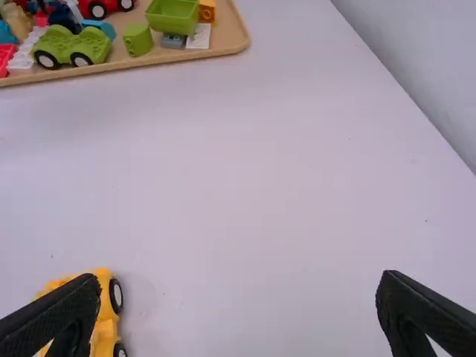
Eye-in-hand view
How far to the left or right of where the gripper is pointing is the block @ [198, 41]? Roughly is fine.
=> left 6 cm
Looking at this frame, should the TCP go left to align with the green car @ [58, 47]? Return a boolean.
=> true
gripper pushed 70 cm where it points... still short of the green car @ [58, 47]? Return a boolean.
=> false
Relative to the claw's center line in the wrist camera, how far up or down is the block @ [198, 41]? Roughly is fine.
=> up 7 cm
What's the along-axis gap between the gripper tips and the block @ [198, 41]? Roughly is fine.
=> approx. 40 cm
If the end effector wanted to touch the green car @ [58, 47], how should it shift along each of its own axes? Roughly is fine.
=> left 24 cm, up 7 cm, forward 35 cm
